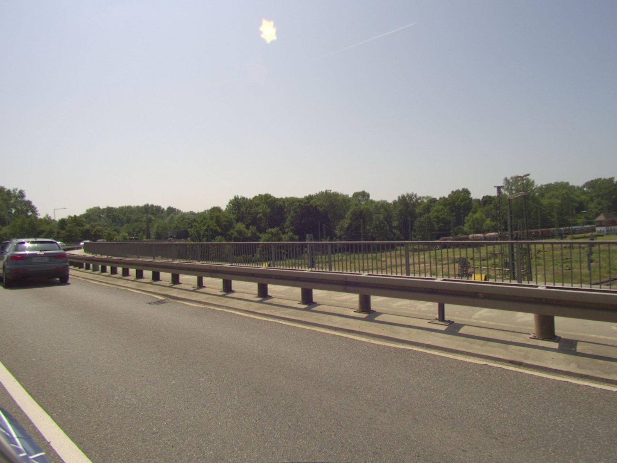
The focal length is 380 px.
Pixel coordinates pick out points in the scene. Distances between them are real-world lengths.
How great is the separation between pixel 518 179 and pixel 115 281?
27318mm

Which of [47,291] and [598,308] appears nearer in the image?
[598,308]

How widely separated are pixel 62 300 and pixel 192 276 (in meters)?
3.77

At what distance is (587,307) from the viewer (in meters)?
4.16

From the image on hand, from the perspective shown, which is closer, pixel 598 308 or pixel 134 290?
pixel 598 308

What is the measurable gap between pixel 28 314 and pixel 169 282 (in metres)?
4.53

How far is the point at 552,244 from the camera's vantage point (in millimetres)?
6890

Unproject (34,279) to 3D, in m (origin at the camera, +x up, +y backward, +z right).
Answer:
(-1.38, -11.54, -8.18)

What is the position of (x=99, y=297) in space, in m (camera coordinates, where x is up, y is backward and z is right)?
(-1.78, -10.78, -5.83)

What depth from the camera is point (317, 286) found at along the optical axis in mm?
6775

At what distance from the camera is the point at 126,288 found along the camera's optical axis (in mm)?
11841

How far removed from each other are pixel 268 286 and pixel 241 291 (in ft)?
7.64

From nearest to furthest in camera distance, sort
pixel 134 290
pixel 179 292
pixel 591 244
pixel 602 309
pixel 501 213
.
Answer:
1. pixel 602 309
2. pixel 591 244
3. pixel 179 292
4. pixel 134 290
5. pixel 501 213

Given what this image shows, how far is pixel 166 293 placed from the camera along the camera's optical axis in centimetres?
1015

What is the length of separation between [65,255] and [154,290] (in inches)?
144

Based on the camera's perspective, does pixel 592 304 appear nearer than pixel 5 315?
Yes

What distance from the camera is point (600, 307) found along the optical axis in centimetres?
411

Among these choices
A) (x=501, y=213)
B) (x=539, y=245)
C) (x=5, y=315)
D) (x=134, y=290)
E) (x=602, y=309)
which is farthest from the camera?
(x=501, y=213)

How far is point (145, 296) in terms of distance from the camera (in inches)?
405

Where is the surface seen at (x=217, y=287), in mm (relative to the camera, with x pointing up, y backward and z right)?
(-1511, -10715, -2532)

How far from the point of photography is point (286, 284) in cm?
732

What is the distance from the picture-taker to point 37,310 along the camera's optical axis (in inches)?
338

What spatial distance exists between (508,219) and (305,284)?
519 inches
